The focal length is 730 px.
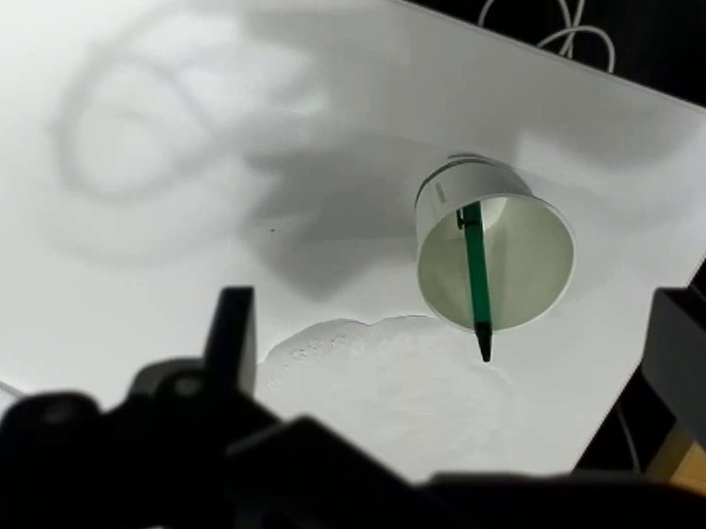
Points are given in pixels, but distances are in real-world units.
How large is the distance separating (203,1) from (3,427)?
375 millimetres

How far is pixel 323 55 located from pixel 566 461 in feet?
1.300

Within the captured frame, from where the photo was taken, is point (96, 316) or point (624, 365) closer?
point (96, 316)

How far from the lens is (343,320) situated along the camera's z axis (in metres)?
0.543

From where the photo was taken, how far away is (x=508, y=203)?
1.601 ft

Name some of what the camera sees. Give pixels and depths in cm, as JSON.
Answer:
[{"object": "green pen", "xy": [477, 270], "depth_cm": 43.6}]

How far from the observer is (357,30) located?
0.443 metres

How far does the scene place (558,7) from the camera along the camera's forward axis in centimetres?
122.5

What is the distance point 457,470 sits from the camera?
2.055 feet

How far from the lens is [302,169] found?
1.586 ft

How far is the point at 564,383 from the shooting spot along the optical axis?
58.8 cm

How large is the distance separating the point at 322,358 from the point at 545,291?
0.624 ft

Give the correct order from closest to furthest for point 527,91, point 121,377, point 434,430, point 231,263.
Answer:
point 527,91, point 231,263, point 121,377, point 434,430

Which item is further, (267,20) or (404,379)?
(404,379)

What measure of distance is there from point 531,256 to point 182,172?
9.11 inches

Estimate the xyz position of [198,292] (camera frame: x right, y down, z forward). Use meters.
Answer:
(-0.112, 0.020, 0.522)

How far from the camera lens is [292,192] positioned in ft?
1.609

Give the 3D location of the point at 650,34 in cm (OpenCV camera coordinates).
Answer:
(50.1, -39.0, 124.3)
